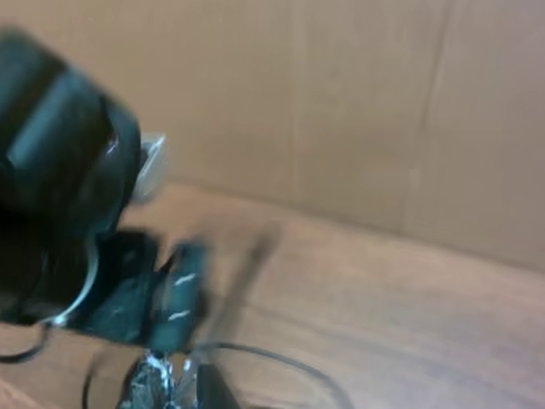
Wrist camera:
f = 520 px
sensor-to-pixel (x=320, y=18) distance: 53.0cm.
closer to camera (pixel (x=230, y=157) vs pixel (x=539, y=122)): Pixel (x=539, y=122).
depth at pixel (x=513, y=377): 59.2cm.
sensor-to-pixel (x=176, y=5) distance: 57.7cm.
camera-to-pixel (x=433, y=181) distance: 63.3cm.
pixel (x=513, y=377) to pixel (x=176, y=5) straight line: 54.5cm.
